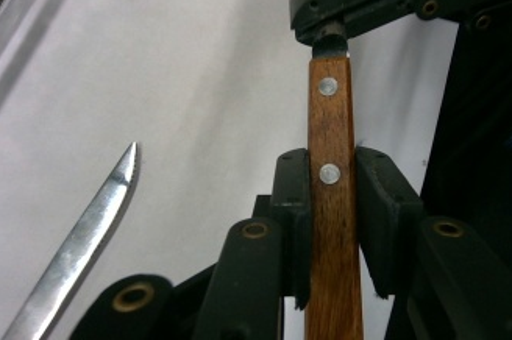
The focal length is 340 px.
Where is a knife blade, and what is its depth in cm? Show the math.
Pixel: (81, 239)
Edges: (66, 238), (96, 258)
Apparent size = sqrt((96 - 66)^2 + (258 - 238)^2) = 36 px
Actual size ≈ 1.7 cm
Distance from the camera = focal length * actual size / apparent size = 340 * 1.7 / 36 = 16.1 cm
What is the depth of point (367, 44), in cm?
20.2
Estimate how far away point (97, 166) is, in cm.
16.7
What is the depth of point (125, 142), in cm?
17.1
